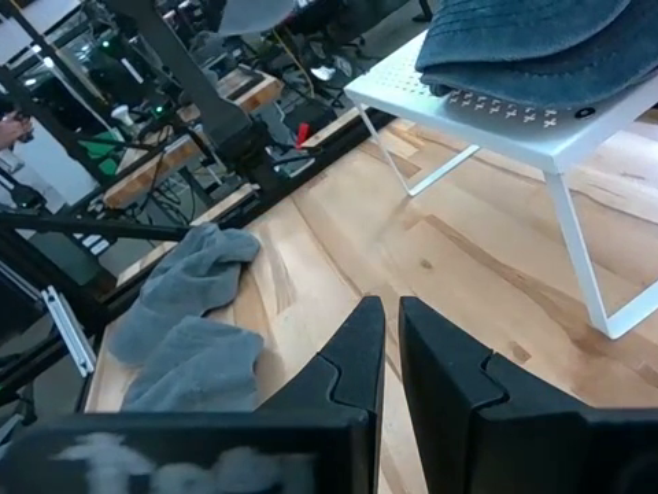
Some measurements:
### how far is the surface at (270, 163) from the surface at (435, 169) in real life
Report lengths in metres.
around 0.30 m

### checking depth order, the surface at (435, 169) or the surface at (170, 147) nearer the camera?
the surface at (435, 169)

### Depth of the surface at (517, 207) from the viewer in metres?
around 0.44 m

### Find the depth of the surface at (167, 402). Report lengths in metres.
around 0.40 m

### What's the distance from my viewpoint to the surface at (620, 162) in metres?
around 0.40 m

